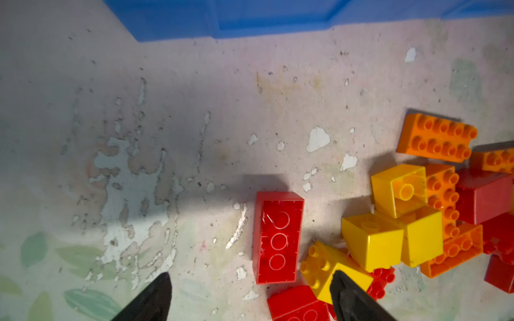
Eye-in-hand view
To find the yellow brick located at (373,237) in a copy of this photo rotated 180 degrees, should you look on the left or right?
Left
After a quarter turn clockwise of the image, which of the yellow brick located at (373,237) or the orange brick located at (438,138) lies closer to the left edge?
The yellow brick
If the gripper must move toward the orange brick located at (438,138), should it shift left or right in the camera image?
Right
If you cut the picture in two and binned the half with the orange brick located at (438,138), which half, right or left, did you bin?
Right
